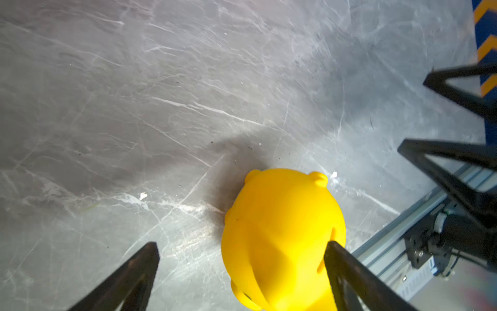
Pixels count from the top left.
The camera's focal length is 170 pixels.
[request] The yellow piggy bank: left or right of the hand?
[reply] right
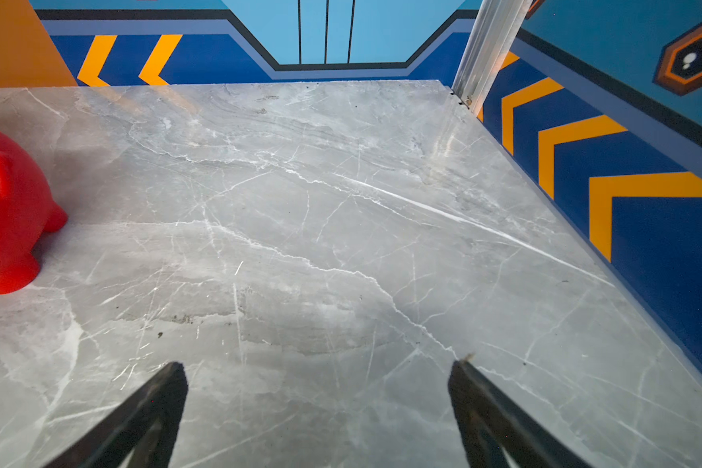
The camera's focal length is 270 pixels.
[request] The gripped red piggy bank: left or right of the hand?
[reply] left
